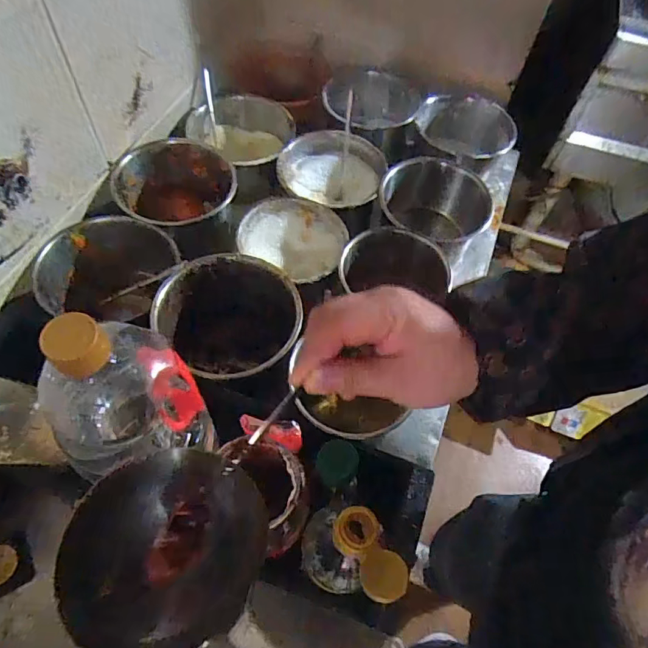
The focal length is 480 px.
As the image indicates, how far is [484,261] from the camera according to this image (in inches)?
29.20

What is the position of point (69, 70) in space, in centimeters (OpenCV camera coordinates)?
(-27.1, -27.0, 51.4)

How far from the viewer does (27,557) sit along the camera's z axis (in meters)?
0.467

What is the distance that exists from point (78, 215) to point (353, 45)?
75.3 cm

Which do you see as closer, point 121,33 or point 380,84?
point 121,33

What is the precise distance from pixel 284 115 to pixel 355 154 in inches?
5.44

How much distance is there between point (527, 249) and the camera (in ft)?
5.537

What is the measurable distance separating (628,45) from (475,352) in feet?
3.628

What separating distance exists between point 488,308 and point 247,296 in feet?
1.188

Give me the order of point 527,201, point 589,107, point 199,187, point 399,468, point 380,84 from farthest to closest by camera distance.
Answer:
point 527,201 → point 589,107 → point 380,84 → point 199,187 → point 399,468

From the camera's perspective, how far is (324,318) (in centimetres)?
29.4

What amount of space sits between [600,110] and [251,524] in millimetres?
1271

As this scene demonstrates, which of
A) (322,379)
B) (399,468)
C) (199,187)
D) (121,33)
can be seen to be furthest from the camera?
(199,187)

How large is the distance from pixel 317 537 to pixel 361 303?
0.698 ft

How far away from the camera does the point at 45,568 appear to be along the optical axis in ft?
1.544

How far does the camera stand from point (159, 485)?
0.333 metres

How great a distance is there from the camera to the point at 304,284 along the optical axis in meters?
0.565

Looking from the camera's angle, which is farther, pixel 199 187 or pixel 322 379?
pixel 199 187

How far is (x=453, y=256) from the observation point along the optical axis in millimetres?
677

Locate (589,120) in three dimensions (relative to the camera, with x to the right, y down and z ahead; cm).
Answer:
(65.6, -50.1, 119.0)

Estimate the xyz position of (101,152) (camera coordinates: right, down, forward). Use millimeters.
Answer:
(-276, -212, 595)

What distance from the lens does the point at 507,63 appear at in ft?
4.257
